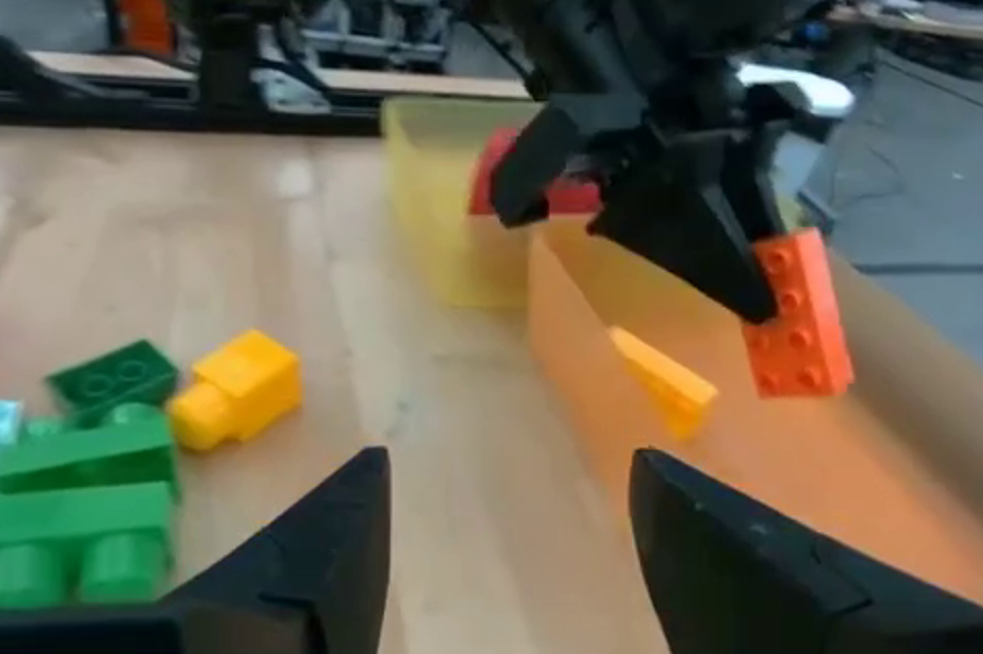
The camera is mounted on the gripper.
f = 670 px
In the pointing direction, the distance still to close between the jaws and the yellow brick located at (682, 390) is 0.213m.
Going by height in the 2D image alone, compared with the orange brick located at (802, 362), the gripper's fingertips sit lower.
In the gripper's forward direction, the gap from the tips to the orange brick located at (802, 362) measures 0.160m.
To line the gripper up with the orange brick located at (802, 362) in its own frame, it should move 0.131m to the right and 0.040m down.
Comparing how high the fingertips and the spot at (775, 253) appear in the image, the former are lower.
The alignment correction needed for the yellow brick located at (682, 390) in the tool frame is 0.103m to the right and 0.075m down.
